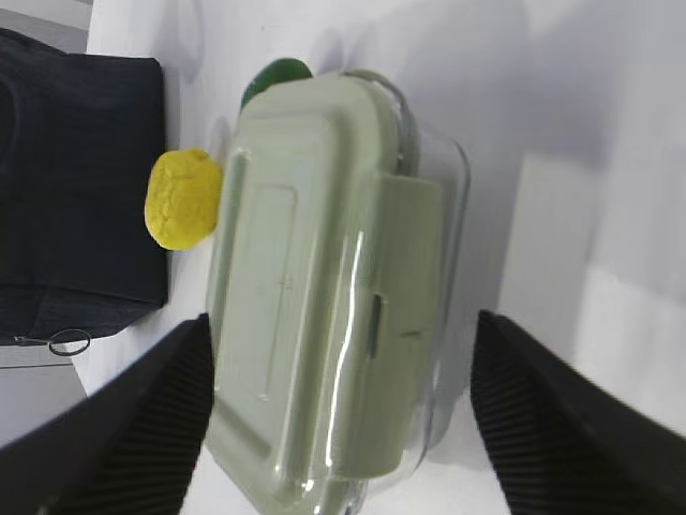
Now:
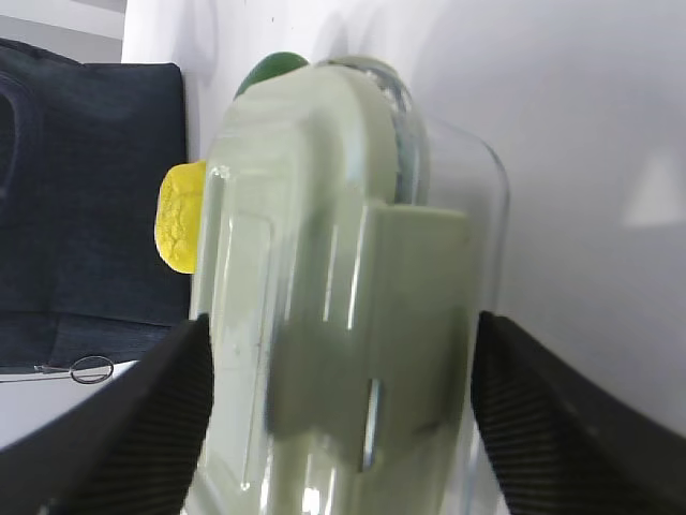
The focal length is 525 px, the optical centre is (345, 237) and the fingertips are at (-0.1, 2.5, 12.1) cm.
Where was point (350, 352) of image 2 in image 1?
[365, 276]
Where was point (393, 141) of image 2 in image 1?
[396, 132]
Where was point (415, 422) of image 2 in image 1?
[405, 328]
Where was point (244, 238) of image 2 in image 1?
[267, 204]
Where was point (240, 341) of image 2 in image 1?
[263, 281]
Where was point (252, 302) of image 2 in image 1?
[275, 251]
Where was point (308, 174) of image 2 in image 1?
[333, 155]
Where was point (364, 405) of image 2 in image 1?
[374, 313]
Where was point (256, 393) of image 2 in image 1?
[279, 319]
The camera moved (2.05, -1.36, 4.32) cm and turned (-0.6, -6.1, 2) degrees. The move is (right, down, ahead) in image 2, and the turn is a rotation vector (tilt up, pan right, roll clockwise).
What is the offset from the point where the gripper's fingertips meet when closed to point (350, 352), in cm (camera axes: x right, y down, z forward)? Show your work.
In image 1: (365, 276)
Lens distortion: small
With the camera's turn undone = (365, 276) rotated by (0.6, 6.1, -2) degrees = (423, 269)
Shift in y = 269 - 352 = -83 px
Pixels from centre = 269 - 237 = 32 px
Depth = (focal length · move down - pixels from centre · move ahead) / shift = (525 · (-1.36) - 32 · 4.32) / (-83) = (-714 - 138.24) / (-83) = -852.24 / (-83) = 10.3 cm
Right of the camera = (x - centre x) · depth / focal length = (350 - 345) · 10.3 / 525 = 0.1 cm
Down from the camera = (y - centre y) · depth / focal length = (352 - 237) · 10.3 / 525 = 2.3 cm
From the fingertips = (right, down, depth) - fingertips = (0.1, 2.3, 10.3) - (-0.1, 2.5, 12.1) = (0.2, -0.2, -1.8) cm
Is that point where the fingertips would close? maybe
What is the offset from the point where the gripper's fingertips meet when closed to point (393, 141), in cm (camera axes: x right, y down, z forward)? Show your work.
In image 1: (396, 132)
Lens distortion: small
With the camera's turn undone = (396, 132) rotated by (0.6, 6.1, -2) degrees = (450, 122)
Shift in x = 450 - 393 = 57 px
Pixels from centre = 450 - 345 = 105 px
Depth = (focal length · move right - pixels from centre · move ahead) / shift = (525 · 2.05 - 105 · 4.32) / 57 = (1076.25 - 453.6) / 57 = 622.65 / 57 = 10.9 cm
Right of the camera = (x - centre x) · depth / focal length = (393 - 345) · 10.9 / 525 = 1.0 cm
Down from the camera = (y - centre y) · depth / focal length = (141 - 237) · 10.9 / 525 = -2.0 cm
From the fingertips = (right, down, depth) - fingertips = (1.0, -2.0, 10.9) - (-0.1, 2.5, 12.1) = (1.1, -4.5, -1.2) cm
Is that point where the fingertips would close? no
